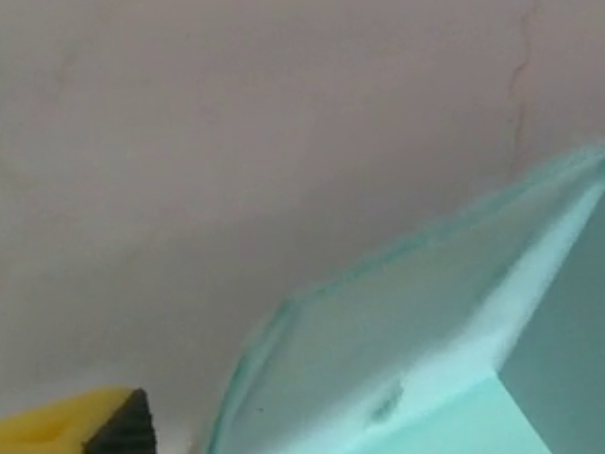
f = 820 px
<question>Who's farther from the camera here, the point at [361, 115] or the point at [44, 251]? Format: JSON</question>
<answer>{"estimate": "point at [361, 115]"}</answer>
<question>the depth at the point at [162, 108] in centimetres? Format: JSON</question>
<answer>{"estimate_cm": 19.0}</answer>
<question>Looking at this photo, what's the depth of the point at [253, 185] in centimetres? Format: JSON</question>
<answer>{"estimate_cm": 19.8}</answer>
